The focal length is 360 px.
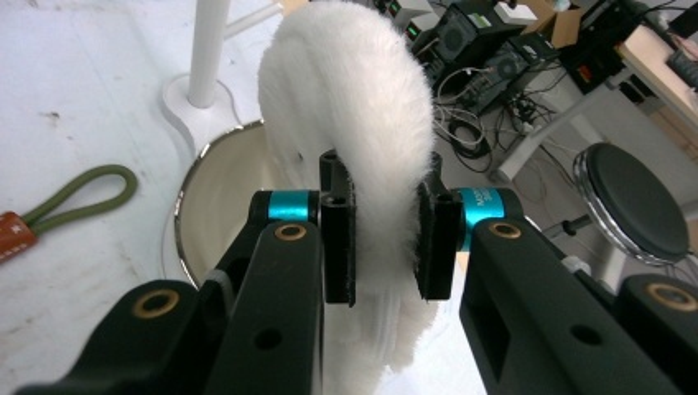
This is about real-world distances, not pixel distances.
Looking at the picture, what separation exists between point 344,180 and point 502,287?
1.94 inches

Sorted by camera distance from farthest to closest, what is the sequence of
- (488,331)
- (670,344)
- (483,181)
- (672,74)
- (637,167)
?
1. (483,181)
2. (672,74)
3. (637,167)
4. (488,331)
5. (670,344)

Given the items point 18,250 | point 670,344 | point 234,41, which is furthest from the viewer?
point 234,41

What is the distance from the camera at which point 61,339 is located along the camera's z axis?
0.667ft

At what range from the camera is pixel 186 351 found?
51mm

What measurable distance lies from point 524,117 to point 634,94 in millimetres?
441

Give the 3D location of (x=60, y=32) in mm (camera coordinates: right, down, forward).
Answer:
(-238, -136, 293)

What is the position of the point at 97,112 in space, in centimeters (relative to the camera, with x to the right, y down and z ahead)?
(-19.3, -6.5, 27.4)

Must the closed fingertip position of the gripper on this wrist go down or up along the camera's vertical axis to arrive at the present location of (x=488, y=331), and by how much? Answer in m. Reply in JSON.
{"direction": "down", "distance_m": 0.021}

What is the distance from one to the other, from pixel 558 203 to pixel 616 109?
437 millimetres

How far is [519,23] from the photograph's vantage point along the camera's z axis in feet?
4.755

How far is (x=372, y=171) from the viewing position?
98 mm

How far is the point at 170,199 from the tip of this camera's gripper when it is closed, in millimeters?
208

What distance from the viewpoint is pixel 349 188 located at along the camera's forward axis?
94mm

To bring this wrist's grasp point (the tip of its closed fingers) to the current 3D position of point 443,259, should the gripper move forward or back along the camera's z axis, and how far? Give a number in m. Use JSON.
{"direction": "back", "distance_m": 0.024}

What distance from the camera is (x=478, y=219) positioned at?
0.280 ft

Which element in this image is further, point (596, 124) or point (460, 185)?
point (596, 124)

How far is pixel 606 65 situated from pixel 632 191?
1.767 metres

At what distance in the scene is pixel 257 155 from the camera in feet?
0.742

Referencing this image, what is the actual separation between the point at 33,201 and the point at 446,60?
1.482 meters

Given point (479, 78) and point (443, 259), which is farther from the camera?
point (479, 78)

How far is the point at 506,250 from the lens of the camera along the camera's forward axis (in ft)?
0.220

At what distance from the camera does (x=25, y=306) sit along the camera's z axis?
204 millimetres

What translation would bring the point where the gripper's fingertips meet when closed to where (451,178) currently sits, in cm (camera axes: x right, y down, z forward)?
(39.3, -7.8, 128.0)

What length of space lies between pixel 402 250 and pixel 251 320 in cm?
6.0

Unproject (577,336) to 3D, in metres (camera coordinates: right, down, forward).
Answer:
(0.033, 0.020, 0.051)

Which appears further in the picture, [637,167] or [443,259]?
[637,167]
